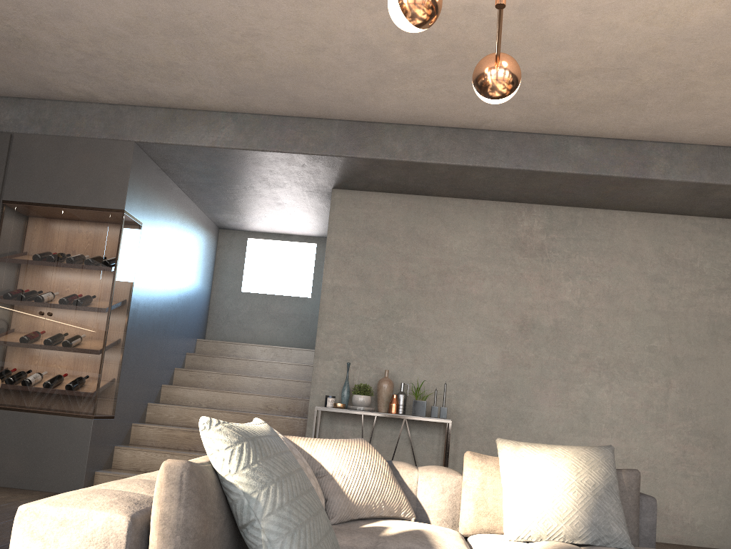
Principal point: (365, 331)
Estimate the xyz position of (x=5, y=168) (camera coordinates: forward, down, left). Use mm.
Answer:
(5016, -1303, 2866)

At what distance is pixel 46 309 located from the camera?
16.0 feet

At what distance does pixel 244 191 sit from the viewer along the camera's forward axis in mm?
5971

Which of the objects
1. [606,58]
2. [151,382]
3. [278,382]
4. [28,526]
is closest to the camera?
[28,526]

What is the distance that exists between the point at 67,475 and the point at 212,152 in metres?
2.72

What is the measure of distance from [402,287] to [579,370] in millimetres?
1653

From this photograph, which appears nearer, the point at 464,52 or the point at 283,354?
the point at 464,52

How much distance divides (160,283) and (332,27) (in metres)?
2.96

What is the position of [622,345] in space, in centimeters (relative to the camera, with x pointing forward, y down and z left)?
(534, 11, -217)

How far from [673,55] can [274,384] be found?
14.1ft

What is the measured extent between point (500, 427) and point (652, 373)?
1.35 metres

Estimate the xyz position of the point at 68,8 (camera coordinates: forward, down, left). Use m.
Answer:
(3.82, -1.96, 1.80)

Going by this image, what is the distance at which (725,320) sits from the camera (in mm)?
5318

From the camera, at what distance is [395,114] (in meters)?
4.76

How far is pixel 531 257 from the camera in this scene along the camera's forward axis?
5.47 metres

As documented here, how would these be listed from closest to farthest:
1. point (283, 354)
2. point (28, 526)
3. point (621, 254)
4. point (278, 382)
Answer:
point (28, 526) < point (621, 254) < point (278, 382) < point (283, 354)

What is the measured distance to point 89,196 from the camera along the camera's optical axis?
4.96m

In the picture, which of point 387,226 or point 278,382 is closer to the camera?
point 387,226

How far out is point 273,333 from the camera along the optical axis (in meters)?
7.20

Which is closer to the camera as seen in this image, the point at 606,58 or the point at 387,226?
the point at 606,58

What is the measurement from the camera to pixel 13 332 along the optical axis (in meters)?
4.87

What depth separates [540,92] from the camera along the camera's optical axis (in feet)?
13.9

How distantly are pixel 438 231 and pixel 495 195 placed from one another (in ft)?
1.87
